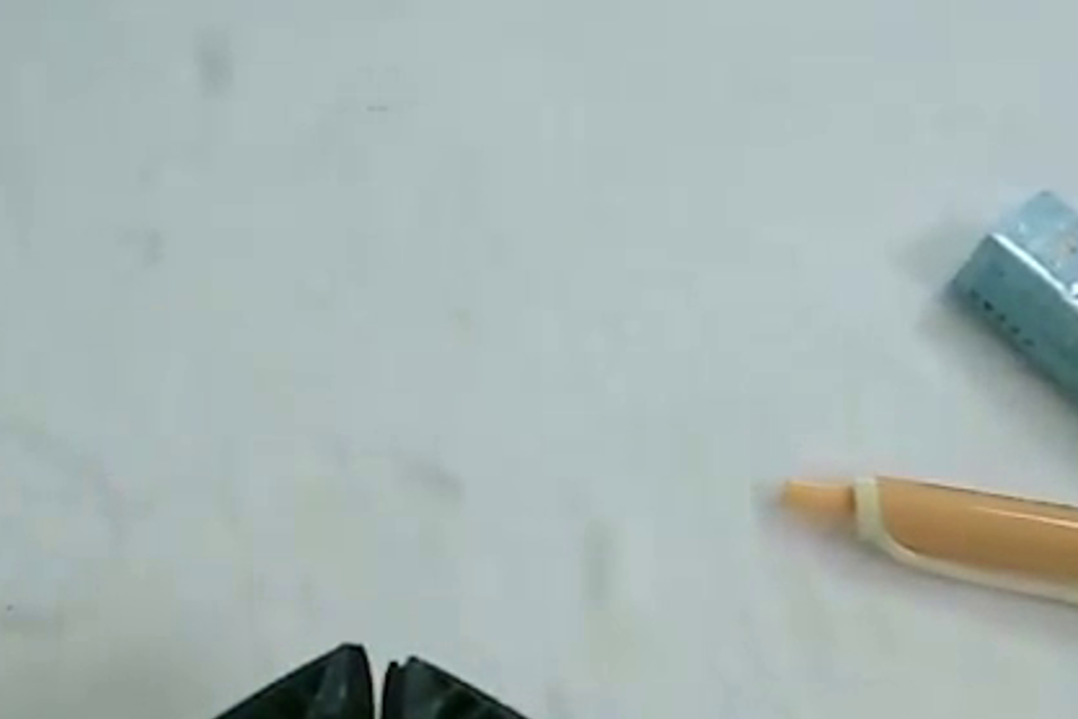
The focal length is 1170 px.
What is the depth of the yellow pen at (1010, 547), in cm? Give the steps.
Actual size ≈ 1.4 cm
Endpoints: (1004, 588), (1018, 498)
Apparent size = √((1018 − 1004)² + (588 − 498)²) = 91 px
Depth = focal length × actual size ÷ apparent size = 1170 × 1.4 ÷ 91 = 18.0 cm
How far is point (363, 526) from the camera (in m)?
0.195
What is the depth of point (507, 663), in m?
0.187
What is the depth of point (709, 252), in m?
0.208
